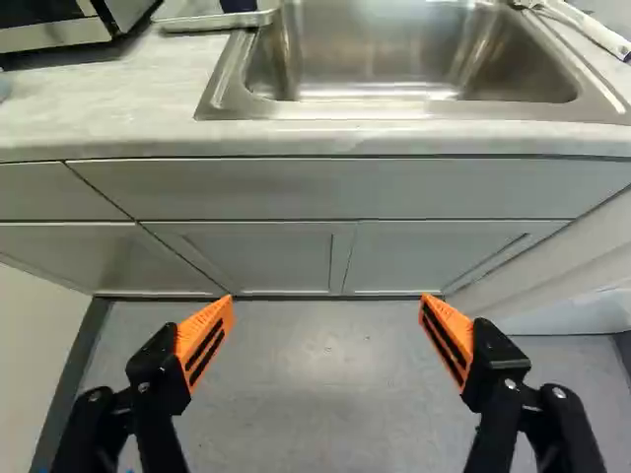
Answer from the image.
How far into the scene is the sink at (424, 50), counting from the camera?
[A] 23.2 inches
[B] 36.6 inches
A
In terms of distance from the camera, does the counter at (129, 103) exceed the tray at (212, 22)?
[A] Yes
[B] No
B
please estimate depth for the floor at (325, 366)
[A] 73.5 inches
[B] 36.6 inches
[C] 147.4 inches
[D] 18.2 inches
B
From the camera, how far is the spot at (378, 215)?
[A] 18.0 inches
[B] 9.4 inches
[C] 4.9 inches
A
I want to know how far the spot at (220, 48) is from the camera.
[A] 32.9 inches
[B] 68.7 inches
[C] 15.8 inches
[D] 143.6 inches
C
